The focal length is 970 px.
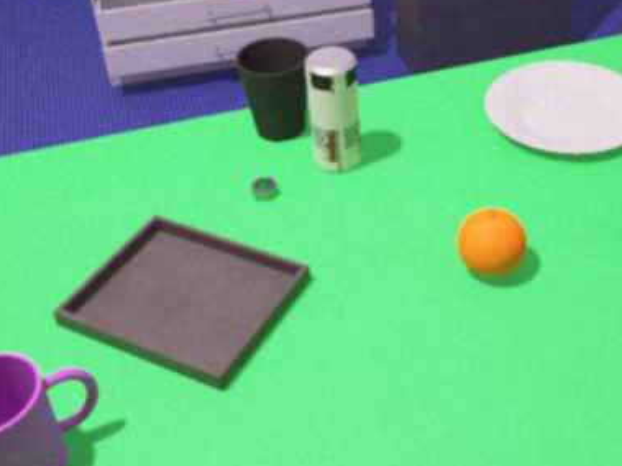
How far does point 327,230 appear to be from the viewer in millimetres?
1001

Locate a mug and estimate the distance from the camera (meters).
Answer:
(13, 450), 0.753 meters

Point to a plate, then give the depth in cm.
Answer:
(567, 107), 112.3 cm

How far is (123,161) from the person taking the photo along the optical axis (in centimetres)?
112.0

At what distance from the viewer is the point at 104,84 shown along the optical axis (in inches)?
104.07

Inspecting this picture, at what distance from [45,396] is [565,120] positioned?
646 mm

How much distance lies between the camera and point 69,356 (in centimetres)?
90.5

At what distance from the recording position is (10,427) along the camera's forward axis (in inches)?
29.10

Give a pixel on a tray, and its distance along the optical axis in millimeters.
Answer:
(184, 301), 939 millimeters

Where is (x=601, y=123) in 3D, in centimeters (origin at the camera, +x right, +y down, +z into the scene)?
(33.6, -12.5, 109.2)

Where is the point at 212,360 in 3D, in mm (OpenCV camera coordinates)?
(-85, 110, 881)

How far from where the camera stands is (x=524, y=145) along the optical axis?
3.546 feet

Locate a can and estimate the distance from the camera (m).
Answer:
(333, 109), 1.011 m

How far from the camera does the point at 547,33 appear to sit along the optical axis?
249.0 centimetres

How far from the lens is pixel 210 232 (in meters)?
1.015
